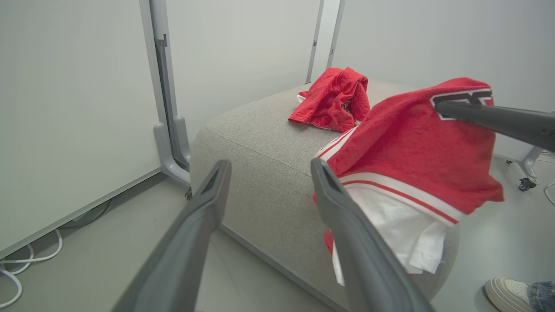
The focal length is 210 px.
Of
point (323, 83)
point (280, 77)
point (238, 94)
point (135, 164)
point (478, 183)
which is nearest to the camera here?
point (478, 183)

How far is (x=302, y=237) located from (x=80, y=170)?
0.59 meters

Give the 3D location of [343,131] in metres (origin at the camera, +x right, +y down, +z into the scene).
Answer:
(0.135, -0.037, 0.435)

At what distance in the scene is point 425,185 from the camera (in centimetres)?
18.7

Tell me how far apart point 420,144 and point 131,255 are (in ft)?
2.26

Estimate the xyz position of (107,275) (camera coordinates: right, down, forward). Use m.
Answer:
(-0.413, 0.308, 0.492)

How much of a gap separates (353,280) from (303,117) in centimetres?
38.7

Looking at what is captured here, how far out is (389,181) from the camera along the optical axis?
204mm

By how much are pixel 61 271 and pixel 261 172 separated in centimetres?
56.9

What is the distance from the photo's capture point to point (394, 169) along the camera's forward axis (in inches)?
8.11

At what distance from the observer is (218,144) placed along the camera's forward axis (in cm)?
45.1

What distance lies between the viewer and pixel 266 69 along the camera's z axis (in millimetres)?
1067

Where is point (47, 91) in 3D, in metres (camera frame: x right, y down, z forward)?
(-0.491, -0.124, 0.425)

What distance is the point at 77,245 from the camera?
547 mm

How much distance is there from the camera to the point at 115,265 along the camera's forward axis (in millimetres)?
515

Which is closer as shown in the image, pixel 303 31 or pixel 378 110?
pixel 378 110

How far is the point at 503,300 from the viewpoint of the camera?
47.6 centimetres

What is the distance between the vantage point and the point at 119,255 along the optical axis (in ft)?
1.77

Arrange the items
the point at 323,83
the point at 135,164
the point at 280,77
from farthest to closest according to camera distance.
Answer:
the point at 280,77 → the point at 135,164 → the point at 323,83

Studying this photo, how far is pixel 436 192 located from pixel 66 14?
698mm

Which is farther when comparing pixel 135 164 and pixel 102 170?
pixel 135 164

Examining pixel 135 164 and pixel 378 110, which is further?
pixel 135 164

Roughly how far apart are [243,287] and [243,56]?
2.738 feet
